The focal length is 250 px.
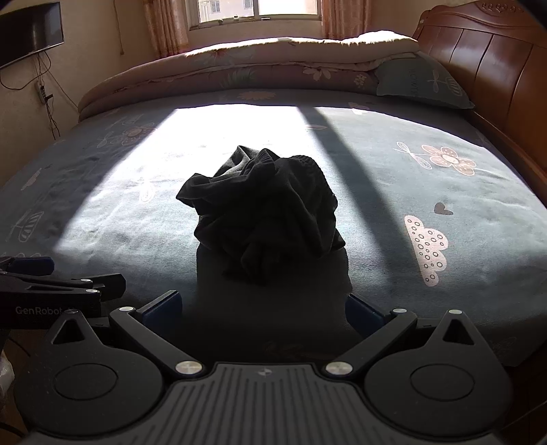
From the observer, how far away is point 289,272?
1.044 feet

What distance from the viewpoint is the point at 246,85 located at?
0.973 metres

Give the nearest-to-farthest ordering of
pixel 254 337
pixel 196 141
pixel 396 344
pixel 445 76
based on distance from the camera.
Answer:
pixel 396 344 < pixel 254 337 < pixel 196 141 < pixel 445 76

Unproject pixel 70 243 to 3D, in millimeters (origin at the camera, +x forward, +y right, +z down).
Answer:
(382, -373, 12)

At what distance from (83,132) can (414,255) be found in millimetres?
1309

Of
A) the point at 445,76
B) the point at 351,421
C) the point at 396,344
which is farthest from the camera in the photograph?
the point at 445,76

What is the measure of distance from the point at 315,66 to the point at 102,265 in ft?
3.523

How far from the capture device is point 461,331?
6.5 cm

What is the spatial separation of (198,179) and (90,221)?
0.937 ft

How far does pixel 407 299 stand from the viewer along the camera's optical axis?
0.898 ft

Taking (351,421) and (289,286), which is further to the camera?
(289,286)

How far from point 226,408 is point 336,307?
257 mm

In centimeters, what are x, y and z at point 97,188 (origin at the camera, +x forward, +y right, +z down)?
(50.0, -39.9, -11.5)

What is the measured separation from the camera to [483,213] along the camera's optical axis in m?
0.358

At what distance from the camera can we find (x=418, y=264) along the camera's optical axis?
30.7cm

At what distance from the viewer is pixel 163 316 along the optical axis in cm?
10.6

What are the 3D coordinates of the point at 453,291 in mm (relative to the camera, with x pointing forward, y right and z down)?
(269, 251, 74)

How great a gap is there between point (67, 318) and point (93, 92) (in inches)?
65.54

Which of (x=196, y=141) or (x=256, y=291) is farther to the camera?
(x=196, y=141)

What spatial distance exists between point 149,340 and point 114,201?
488 mm

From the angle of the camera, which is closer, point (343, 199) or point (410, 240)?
point (410, 240)

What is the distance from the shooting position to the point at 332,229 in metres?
0.302

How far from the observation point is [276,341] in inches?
10.26
